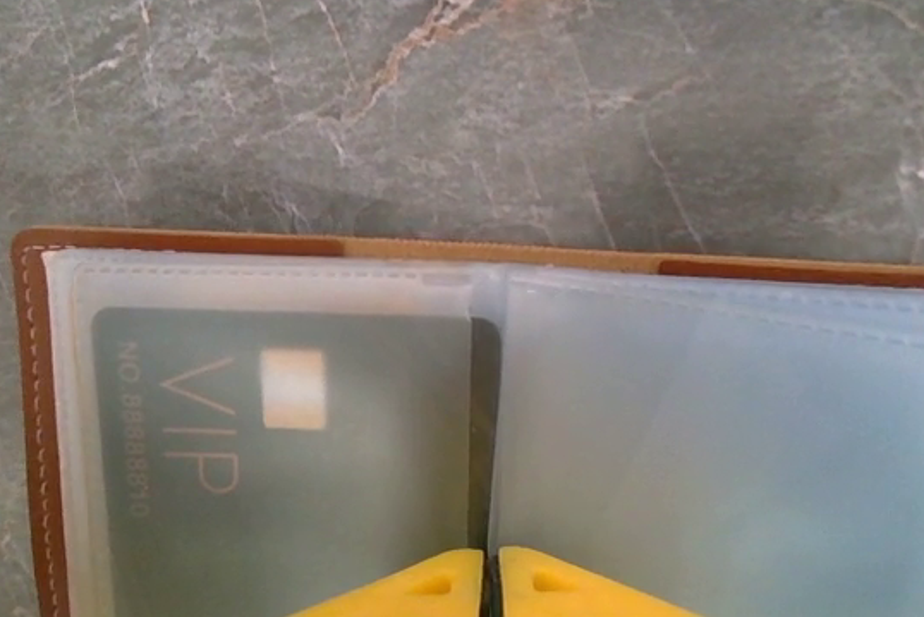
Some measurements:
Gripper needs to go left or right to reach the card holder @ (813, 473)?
right
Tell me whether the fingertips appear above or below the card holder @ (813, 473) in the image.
below
